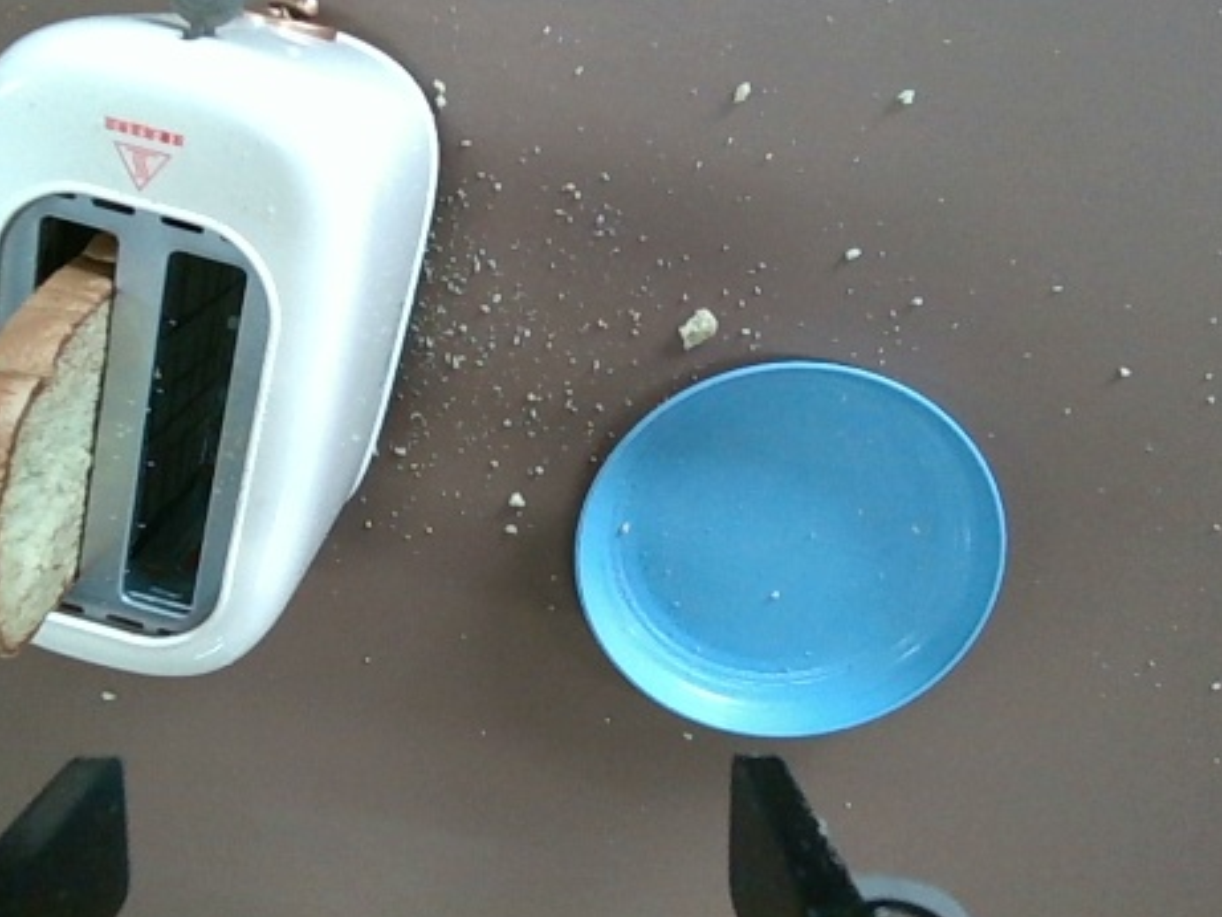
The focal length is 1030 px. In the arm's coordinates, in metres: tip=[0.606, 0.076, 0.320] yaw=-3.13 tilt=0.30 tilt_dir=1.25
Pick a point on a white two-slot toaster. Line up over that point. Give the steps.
White two-slot toaster: at (186, 380)
Spot straight below the gripper: (541, 270)
Gap right in the picture ~ -0.118 m
Gap up in the picture ~ -0.007 m
Picture right, in the arm's axes = (cos(yaw), sin(yaw)) = (cos(-3.13), sin(-3.13)) = (-1.000, -0.012)
Picture up, in the arm's axes = (-sin(yaw), cos(yaw)) = (0.012, -1.000)
Move = gap right * picture right + gap up * picture up = -0.118 * (-1.000, -0.012) + (-0.007) * (0.012, -1.000) = (0.118, 0.008) m
Goal = tip + move = (0.606, 0.076) + (0.118, 0.008) = (0.724, 0.084) m
Length of the move = sqrt(0.118**2 + 0.008**2) = 0.118 m
Lined up before the move (within 0.02 m)? 0.118 >= 0.02, so no
